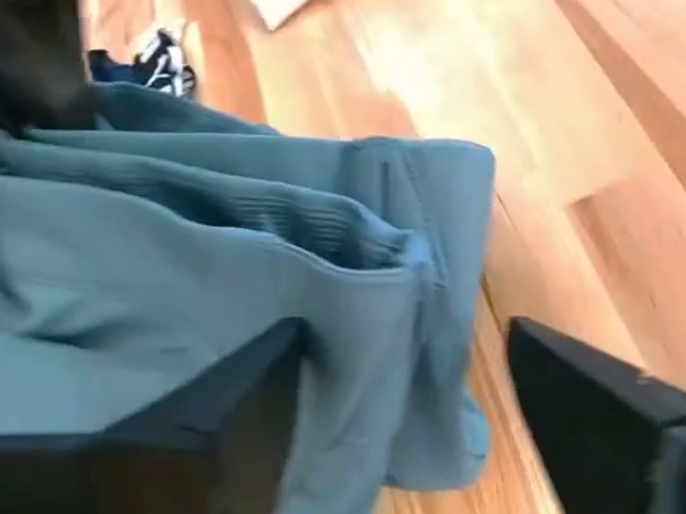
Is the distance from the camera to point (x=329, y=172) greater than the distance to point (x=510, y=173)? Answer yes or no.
no
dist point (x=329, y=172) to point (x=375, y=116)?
Somewhere around 15.9 cm.
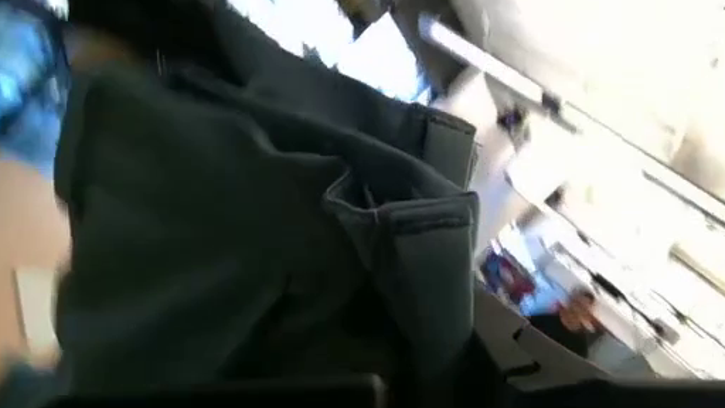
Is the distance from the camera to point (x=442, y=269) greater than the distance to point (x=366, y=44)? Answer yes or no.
no
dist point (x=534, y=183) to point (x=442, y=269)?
Somewhere around 380.6 cm.
